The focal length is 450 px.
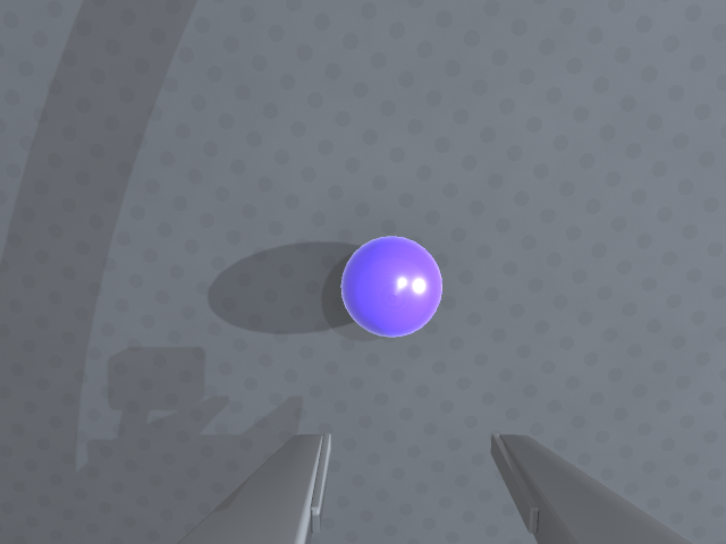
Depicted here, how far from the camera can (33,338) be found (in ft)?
0.972

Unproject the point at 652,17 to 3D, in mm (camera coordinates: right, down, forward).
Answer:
(164, -144, 255)

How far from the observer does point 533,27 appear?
0.258 meters

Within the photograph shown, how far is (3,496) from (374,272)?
0.314m

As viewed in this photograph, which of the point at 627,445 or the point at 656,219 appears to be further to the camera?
the point at 627,445

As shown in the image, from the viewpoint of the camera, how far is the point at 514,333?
28.7 cm

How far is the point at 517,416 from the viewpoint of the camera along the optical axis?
0.973 feet

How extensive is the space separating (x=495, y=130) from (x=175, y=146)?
0.631 ft

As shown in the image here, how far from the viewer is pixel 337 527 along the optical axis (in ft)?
1.028

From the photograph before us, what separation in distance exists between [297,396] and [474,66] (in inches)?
9.11

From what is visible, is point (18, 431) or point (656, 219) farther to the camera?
point (18, 431)

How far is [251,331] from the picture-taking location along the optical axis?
0.292 metres

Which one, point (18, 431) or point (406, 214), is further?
point (18, 431)

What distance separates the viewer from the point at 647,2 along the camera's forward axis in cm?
25.4

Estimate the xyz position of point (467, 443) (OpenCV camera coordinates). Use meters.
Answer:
(0.070, 0.114, 0.301)

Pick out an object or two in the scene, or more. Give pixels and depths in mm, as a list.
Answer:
- ball [391, 286]: 227 mm

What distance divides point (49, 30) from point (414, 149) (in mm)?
225

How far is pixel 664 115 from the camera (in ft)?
0.865
